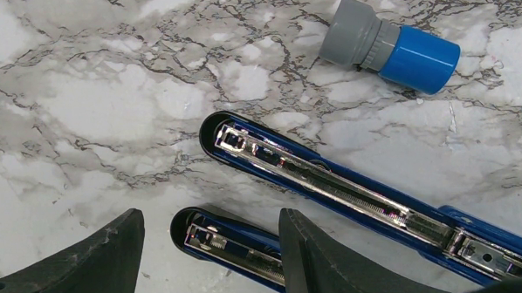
For alignment with the blue-capped cylinder at (414,57), would you move the gripper left or right? Return JSON.
Answer: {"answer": "right"}
What is the forward (approach-axis) distance from the jaw tips to the blue-capped cylinder at (414,57) in inches? Return JSON.
Answer: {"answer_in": 3.1}
